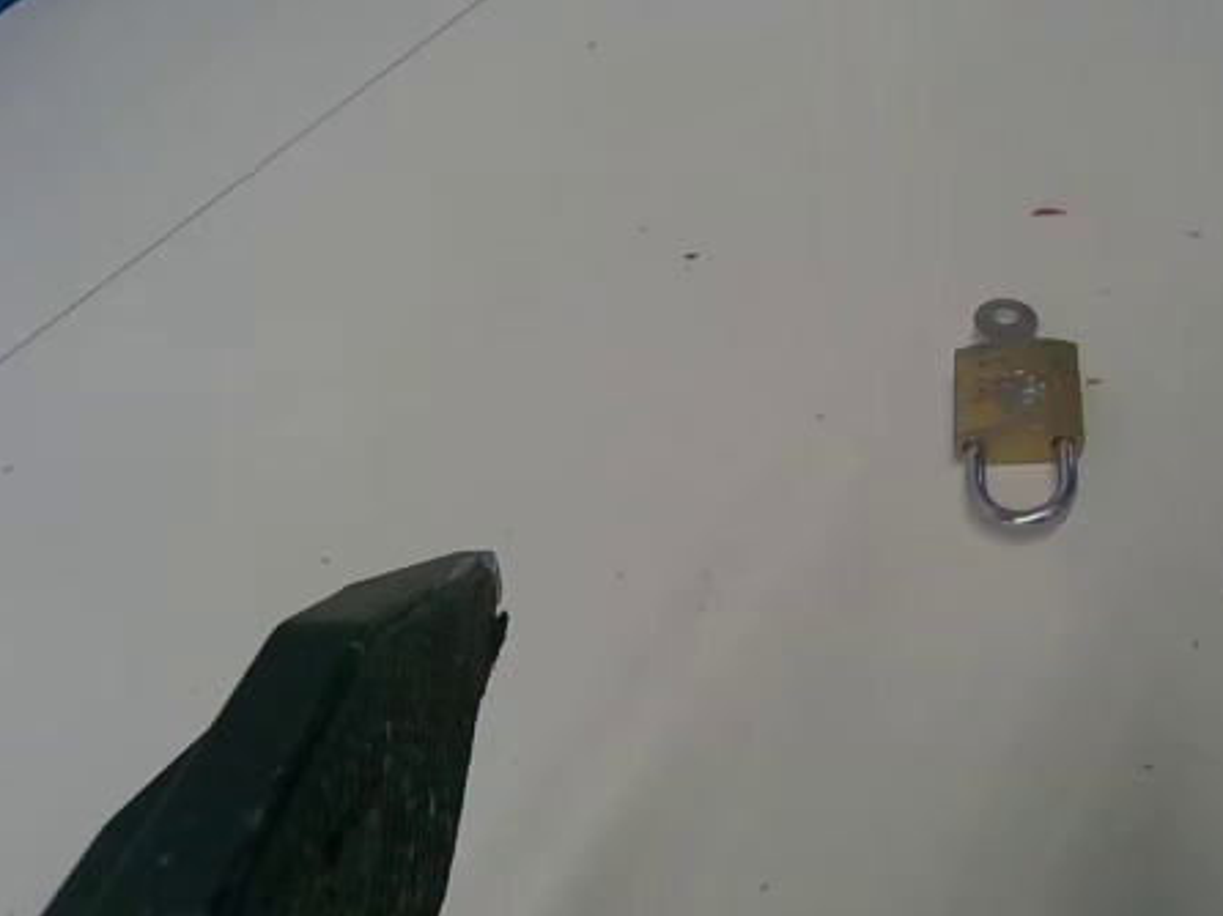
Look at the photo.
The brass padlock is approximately 2.1 cm in width.
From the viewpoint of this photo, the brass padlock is 19.5 cm away.
